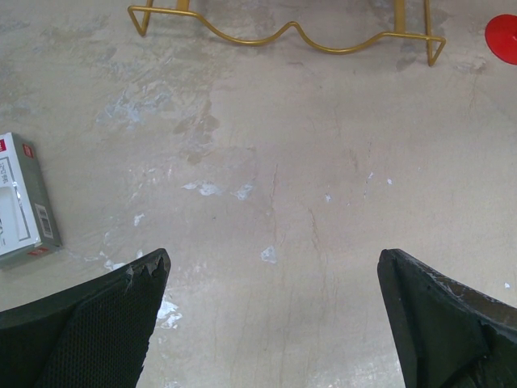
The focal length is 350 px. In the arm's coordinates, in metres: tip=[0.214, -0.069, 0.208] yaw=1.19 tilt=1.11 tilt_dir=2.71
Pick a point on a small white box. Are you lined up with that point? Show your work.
Small white box: pixel (5, 208)
Going straight down, the gripper lands at: (269, 277)
Offset right in the image ≈ -0.230 m
Offset up in the image ≈ 0.055 m
Image right, in the arm's axes = (cos(yaw), sin(yaw)) = (cos(1.19), sin(1.19)) = (0.372, 0.928)
Image up, in the arm's axes = (-sin(yaw), cos(yaw)) = (-0.928, 0.372)
Move = offset right * image right + offset up * image up = -0.230 * (0.372, 0.928) + 0.055 * (-0.928, 0.372) = (-0.137, -0.193) m
Target = tip + move = (0.214, -0.069) + (-0.137, -0.193) = (0.077, -0.262) m
Distance to move = sqrt((-0.137)^2 + (-0.193)^2) = 0.237 m
Lined up (within 0.02 m)? 0.237 >= 0.02, so no
